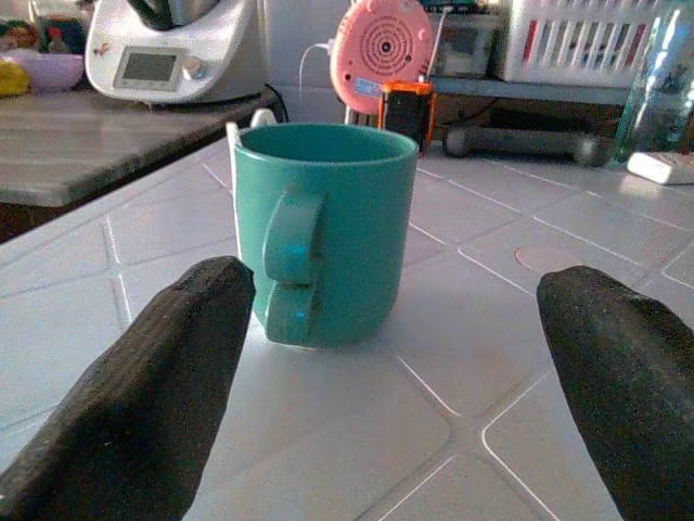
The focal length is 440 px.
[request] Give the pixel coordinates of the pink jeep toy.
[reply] not in the image
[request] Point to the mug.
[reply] x=324, y=229
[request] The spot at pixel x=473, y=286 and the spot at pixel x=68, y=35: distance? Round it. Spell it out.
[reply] one hundred eight centimetres
